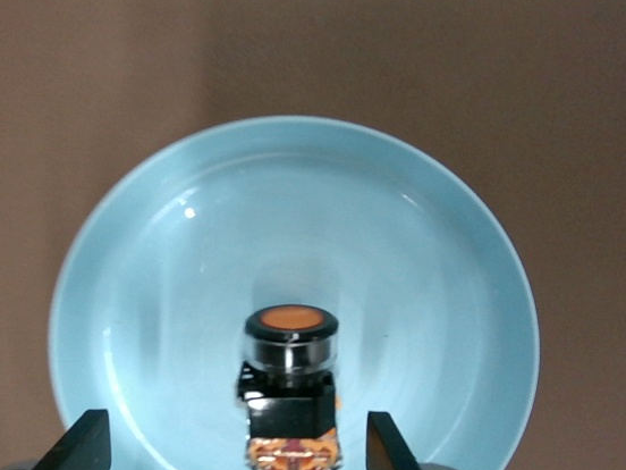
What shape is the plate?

The plate is round.

gripper to the orange switch at pixel (290, 389): go left or go right?

right

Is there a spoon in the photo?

No, there is no spoon in view.

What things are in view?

A blue plate, a push-button switch, gripper fingers and a brown surface.

From the wrist camera's point of view, how high or low is the orange switch at pixel (290, 389) relative to the gripper's aim? Give it in cm. A rough figure will do.

up 2

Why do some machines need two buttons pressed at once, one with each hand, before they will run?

It keeps both of the operator's hands away from the dangerous moving parts.

